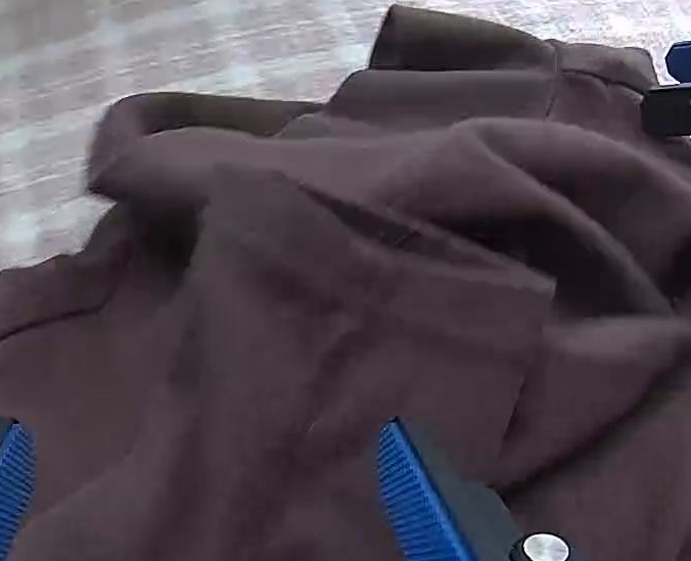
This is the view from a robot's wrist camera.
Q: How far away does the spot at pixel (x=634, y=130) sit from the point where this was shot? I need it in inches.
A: 8.4in.
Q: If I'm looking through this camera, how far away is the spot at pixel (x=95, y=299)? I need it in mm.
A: 184mm.
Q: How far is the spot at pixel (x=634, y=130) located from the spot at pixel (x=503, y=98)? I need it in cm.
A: 5.2cm.
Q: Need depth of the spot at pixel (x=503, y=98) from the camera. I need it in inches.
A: 8.6in.
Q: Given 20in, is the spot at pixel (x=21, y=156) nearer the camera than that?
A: Yes.
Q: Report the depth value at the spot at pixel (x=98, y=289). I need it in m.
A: 0.185m.
